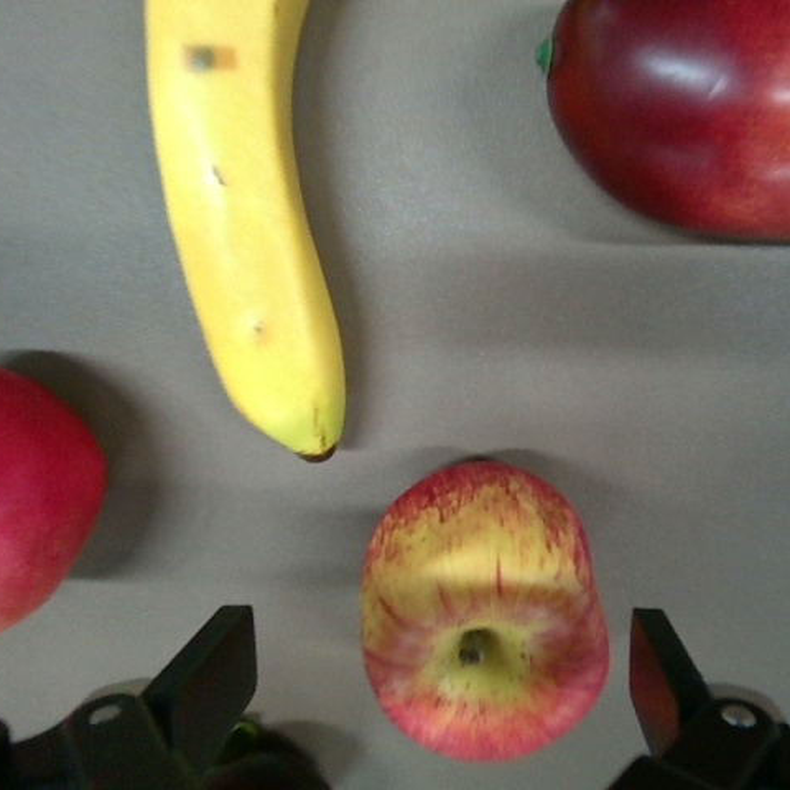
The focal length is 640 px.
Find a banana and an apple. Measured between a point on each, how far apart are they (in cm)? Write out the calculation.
Banana: pixel (219, 53), depth ≈ 15.2 cm
Apple: pixel (483, 624), depth ≈ 15.4 cm
Difference in the image plane ≈ 15.1 cm
Depth difference = 15.4 - 15.2 = 0.2 cm
Total distance = √(difference in the image plane² + depth difference²) = √(15.1² + 0.2²) = 15.1 cm
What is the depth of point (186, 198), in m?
0.16
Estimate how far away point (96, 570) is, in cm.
22.1
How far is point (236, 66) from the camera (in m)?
0.15
